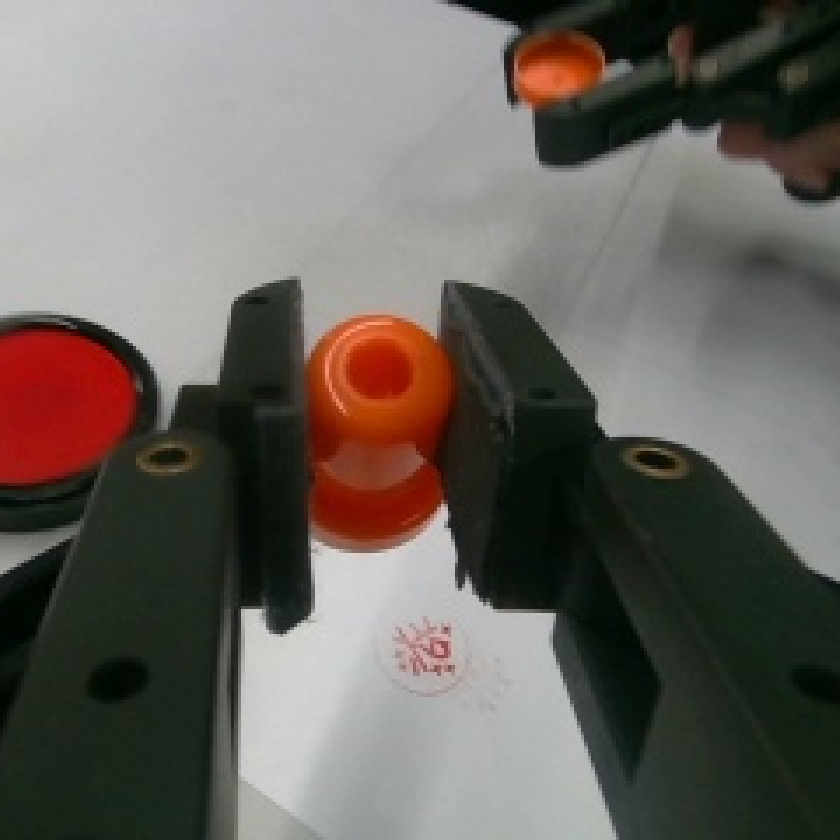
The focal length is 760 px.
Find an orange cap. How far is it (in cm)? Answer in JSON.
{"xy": [558, 57], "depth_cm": 23.7}
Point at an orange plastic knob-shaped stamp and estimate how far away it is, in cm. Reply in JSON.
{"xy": [376, 362], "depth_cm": 9.0}
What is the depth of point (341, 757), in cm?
16.9
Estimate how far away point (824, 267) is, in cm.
32.5
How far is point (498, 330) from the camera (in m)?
0.084
